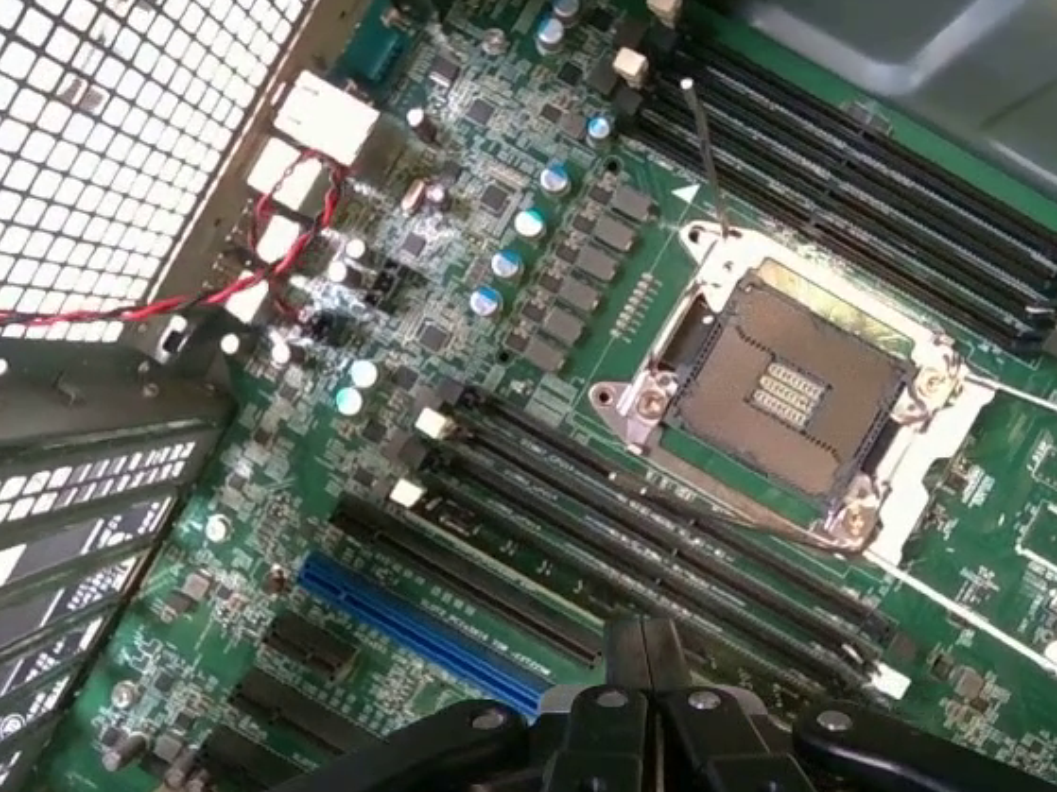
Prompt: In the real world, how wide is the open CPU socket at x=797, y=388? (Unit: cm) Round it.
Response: The span of the open CPU socket at x=797, y=388 from edge to edge is 9 cm.

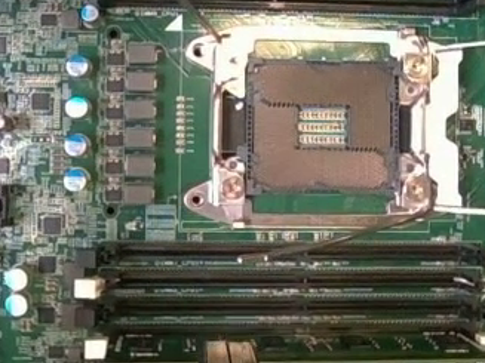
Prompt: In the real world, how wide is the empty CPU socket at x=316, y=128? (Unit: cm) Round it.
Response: The span of the empty CPU socket at x=316, y=128 from edge to edge is 6 cm.

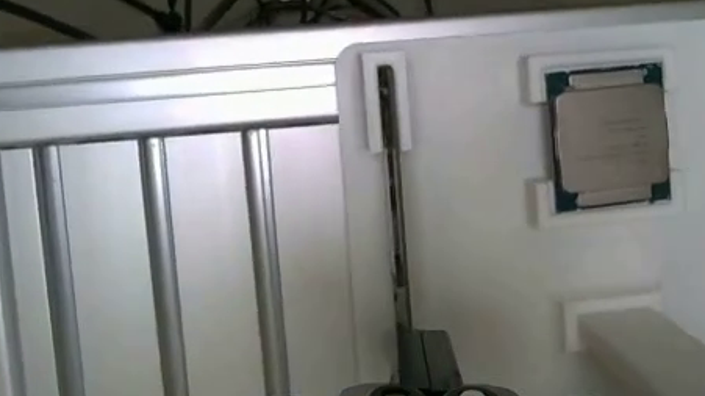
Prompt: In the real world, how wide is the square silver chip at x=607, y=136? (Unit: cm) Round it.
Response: The span of the square silver chip at x=607, y=136 from edge to edge is 4 cm.

